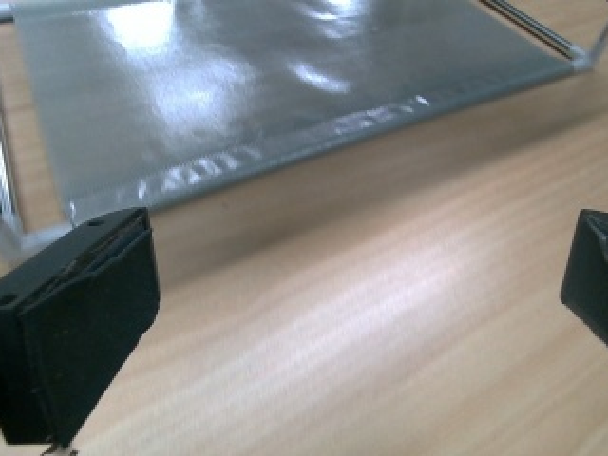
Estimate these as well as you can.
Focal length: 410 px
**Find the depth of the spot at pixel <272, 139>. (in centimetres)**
29.0

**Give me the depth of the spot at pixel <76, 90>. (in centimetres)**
31.3

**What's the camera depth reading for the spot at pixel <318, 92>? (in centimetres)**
32.5

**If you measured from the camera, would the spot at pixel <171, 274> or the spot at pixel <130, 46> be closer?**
spot at pixel <171, 274>

